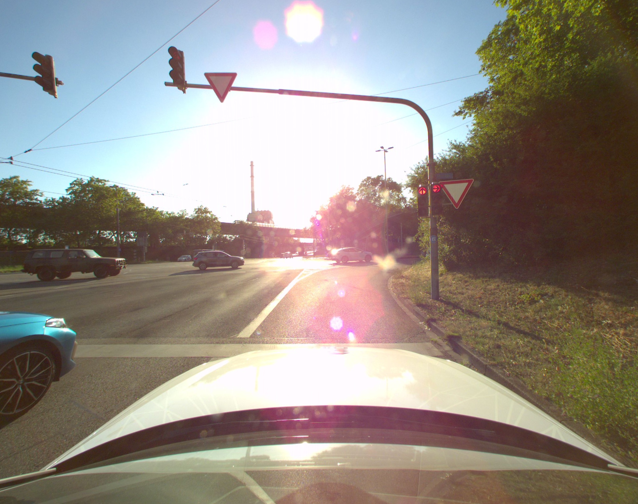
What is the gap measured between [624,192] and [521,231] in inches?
88.2

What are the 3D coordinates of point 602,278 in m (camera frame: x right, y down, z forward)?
(5.50, 0.51, 4.93)

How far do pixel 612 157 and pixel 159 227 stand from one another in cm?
7340

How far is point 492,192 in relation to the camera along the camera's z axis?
8.01m

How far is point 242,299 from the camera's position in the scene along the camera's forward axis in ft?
27.1

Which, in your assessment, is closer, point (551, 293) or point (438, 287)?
point (551, 293)

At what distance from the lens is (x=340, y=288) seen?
1009cm

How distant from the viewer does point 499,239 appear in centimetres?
781

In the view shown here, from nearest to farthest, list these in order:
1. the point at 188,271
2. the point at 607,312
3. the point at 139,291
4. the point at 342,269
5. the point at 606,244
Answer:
the point at 607,312 → the point at 606,244 → the point at 139,291 → the point at 342,269 → the point at 188,271

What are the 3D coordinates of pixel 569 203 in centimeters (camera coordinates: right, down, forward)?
(656, -125, 666)

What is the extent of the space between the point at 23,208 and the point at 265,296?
7150cm

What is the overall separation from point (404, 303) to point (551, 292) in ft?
10.2

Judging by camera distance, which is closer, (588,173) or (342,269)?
(588,173)

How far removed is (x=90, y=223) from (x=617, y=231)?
72.0m

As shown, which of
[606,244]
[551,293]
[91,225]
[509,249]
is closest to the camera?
[551,293]

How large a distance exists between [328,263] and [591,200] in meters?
20.6

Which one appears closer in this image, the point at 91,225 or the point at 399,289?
the point at 399,289

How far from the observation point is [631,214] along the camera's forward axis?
17.7 ft

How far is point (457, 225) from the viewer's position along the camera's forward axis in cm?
920

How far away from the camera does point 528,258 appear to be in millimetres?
7008

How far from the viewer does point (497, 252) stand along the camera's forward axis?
8.44 meters

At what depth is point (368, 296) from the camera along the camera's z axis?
8407 millimetres

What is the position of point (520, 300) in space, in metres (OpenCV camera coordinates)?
(4.37, 1.04, 5.55)
